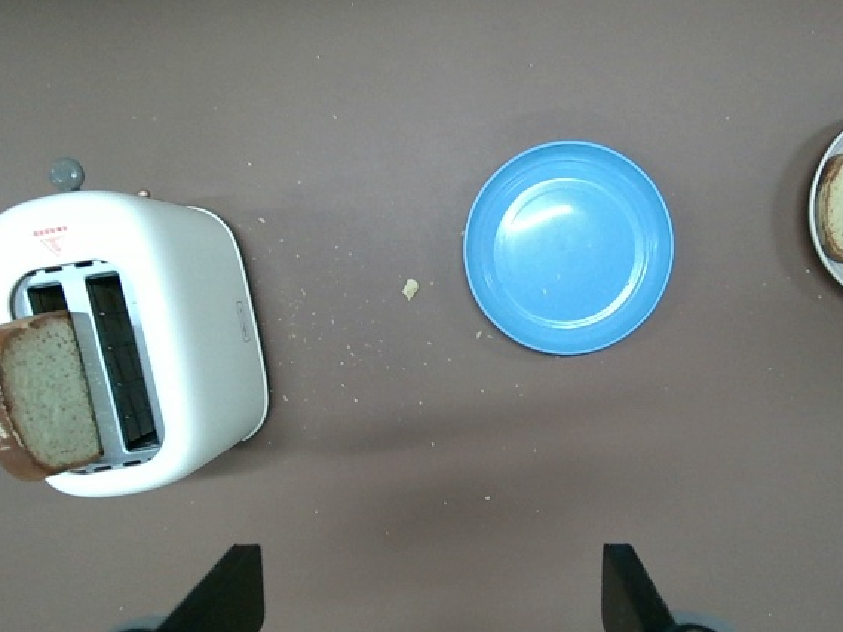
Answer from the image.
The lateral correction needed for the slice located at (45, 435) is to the left.
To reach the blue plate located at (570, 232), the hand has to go right.
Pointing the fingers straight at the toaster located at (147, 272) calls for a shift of 21.8 cm to the left and 8.8 cm up.
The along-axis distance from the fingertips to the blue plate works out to 40.2 cm.
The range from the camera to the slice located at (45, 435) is 36.5 cm.
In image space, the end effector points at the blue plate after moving up.
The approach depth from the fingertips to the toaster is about 24.7 cm.
